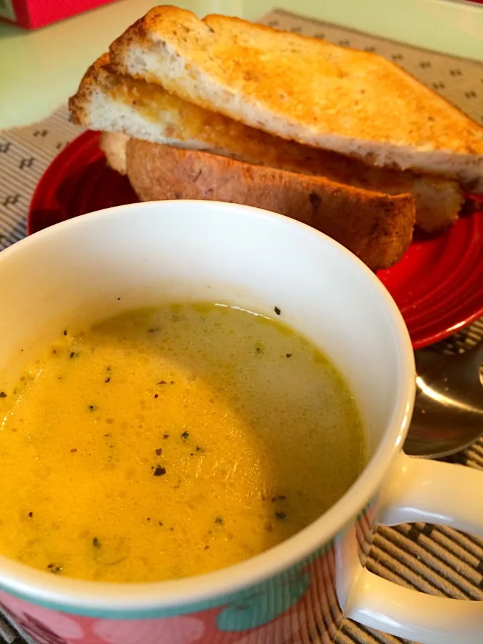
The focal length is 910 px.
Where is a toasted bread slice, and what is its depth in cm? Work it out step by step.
Position in the image: (241, 141)
Edges: (75, 95), (459, 205)
Size in pixels = √((459 - 75)² + (205 - 95)²) = 399 px
Real size ≈ 13.5 cm
Distance from the camera = focal length · real size / size in pixels = 910 · 13.5 / 399 = 30.8 cm
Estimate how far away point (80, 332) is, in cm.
24.0
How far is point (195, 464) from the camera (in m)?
0.214
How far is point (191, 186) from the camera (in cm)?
29.4
